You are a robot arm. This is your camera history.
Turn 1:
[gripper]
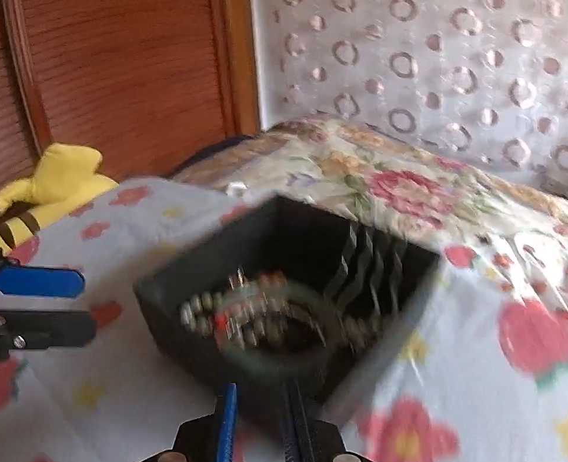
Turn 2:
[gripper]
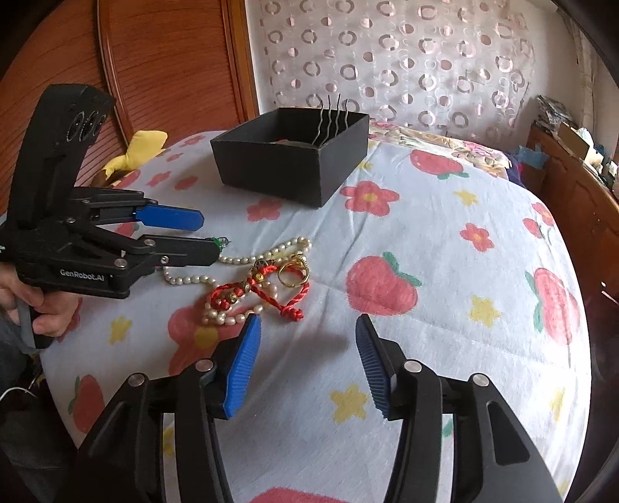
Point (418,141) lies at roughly 1.0 m from the camera.
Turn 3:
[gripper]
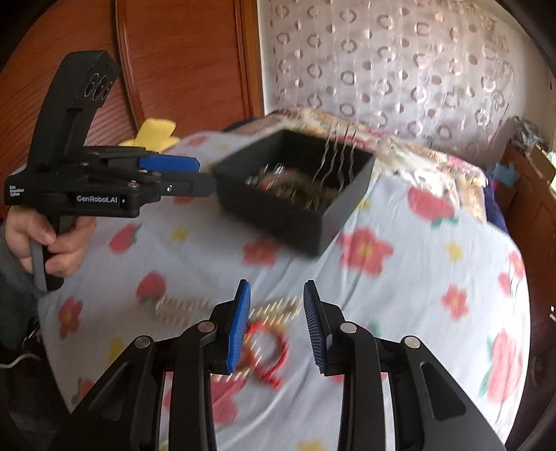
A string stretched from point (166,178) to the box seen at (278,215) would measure 0.1 m.
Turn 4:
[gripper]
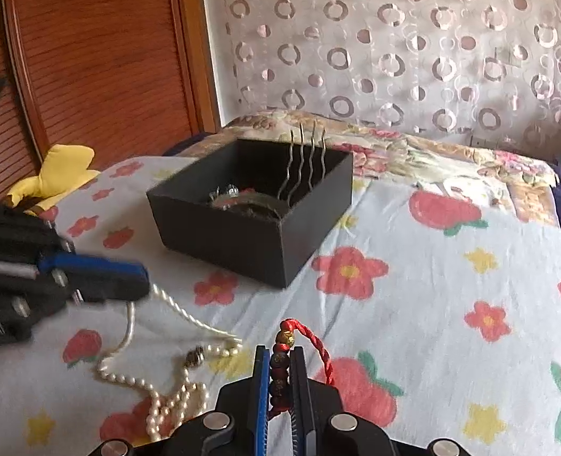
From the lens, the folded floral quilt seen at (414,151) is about 1.1 m away.
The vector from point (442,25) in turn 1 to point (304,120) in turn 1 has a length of 1.0 m.
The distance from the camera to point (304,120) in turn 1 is 1.4 m.
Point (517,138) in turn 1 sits 1.6 m from the camera.
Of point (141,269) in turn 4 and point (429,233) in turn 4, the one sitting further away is point (429,233) in turn 4.
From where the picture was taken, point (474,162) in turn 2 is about 0.8 m away.
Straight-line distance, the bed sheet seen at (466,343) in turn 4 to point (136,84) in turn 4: 1.2 m.
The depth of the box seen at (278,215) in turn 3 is 0.2 m.
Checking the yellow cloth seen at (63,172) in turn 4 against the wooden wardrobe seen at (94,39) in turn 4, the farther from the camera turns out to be the wooden wardrobe.
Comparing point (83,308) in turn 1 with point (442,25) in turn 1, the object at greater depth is point (442,25) in turn 1.
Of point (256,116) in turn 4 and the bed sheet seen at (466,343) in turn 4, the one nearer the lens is the bed sheet seen at (466,343) in turn 4.
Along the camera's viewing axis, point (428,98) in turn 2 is 1.4 m out.
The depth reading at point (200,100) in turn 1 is 1.2 m.
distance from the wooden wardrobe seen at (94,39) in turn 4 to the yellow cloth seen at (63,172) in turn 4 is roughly 0.5 m
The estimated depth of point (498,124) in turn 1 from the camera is 1.6 m.
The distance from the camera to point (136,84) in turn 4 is 1.0 m.
